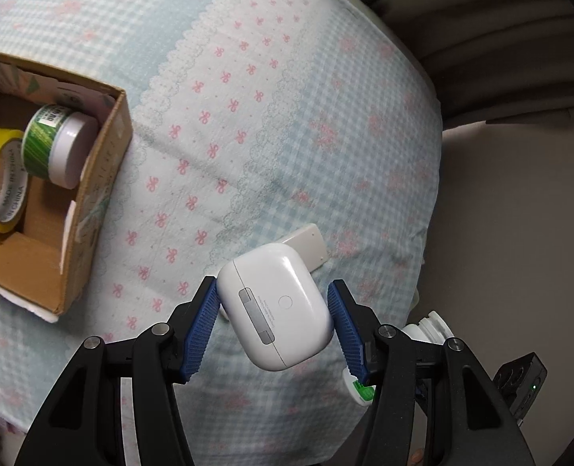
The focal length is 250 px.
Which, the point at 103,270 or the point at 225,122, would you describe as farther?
the point at 225,122

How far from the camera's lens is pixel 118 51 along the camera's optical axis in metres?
0.179

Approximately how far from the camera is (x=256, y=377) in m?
0.295

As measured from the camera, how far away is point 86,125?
0.463 feet

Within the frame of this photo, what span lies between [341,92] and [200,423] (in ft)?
1.796

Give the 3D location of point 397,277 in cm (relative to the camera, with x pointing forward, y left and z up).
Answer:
(42.0, -20.6, -8.4)

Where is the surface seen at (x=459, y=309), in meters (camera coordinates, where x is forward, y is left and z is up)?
(0.519, -0.468, -0.209)

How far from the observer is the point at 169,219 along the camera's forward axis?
236 mm

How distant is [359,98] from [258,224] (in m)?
0.276

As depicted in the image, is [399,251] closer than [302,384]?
No

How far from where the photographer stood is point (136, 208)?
8.56 inches

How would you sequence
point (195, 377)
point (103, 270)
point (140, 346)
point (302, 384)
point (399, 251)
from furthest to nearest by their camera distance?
1. point (399, 251)
2. point (302, 384)
3. point (195, 377)
4. point (103, 270)
5. point (140, 346)

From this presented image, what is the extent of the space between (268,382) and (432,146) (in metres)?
0.586

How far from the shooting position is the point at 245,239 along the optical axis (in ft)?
0.910

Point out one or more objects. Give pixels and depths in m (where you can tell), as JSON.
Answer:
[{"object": "blue-checked sheet", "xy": [355, 137], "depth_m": 0.352}, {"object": "padded headboard", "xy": [494, 38]}, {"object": "open cardboard box", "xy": [92, 201], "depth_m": 0.146}, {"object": "bed", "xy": [275, 98], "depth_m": 0.284}, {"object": "flat white block", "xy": [311, 237], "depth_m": 0.316}]

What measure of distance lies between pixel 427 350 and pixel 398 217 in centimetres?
38.0

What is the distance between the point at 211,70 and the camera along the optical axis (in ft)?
0.790

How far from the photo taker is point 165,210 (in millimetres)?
233
